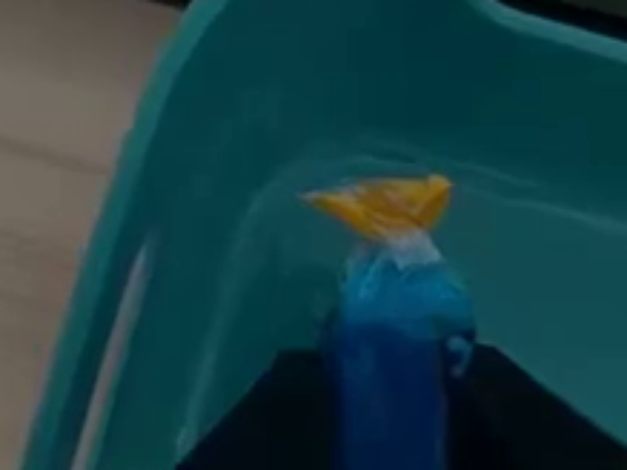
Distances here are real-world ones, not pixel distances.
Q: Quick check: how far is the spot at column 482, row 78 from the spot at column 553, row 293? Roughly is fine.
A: 5 centimeters
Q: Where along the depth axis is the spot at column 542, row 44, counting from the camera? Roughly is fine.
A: 14 centimeters
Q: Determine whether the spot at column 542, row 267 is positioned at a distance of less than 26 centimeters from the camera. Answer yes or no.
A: yes
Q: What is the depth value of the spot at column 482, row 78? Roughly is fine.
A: 15 centimeters
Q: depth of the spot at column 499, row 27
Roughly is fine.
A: 13 centimeters
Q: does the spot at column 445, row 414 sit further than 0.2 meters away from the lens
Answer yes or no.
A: no
